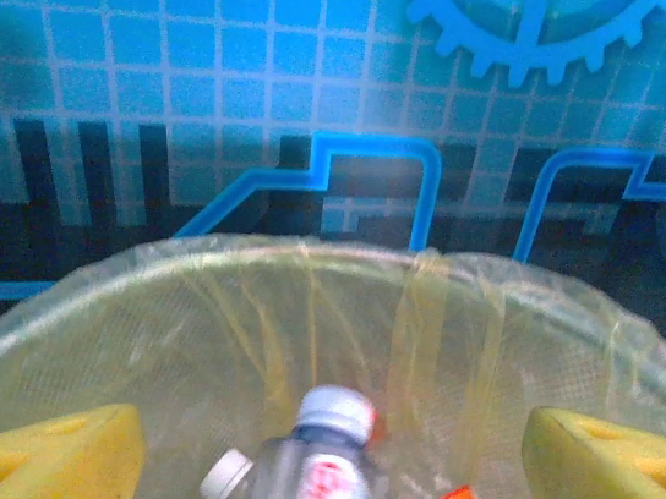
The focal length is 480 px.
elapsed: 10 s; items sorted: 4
Which is the more faraway one, pixel (145, 476) or pixel (178, 0)? Answer in a sentence.
Answer: In terms of distance to the camera, between pixel (145, 476) and pixel (178, 0) the larger belongs to pixel (178, 0).
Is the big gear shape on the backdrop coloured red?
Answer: No, it's blue.
Now determine: pixel (626, 305) or pixel (645, 58), which is farther from the camera? Answer in a sentence.
Answer: Checking pixel (626, 305) against pixel (645, 58), the farther from the camera turns out to be pixel (626, 305).
How far away does the lined bin @ (301, 306) sit from the point where this was shot? Answer in a sentence.
Answer: The lined bin @ (301, 306) sits 10.1 in from the camera.
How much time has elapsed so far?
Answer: 10 seconds
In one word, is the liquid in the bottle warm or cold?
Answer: Can't tell.
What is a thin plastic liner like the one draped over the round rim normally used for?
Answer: It keeps the container clean and makes it easy to lift out the rubbish.
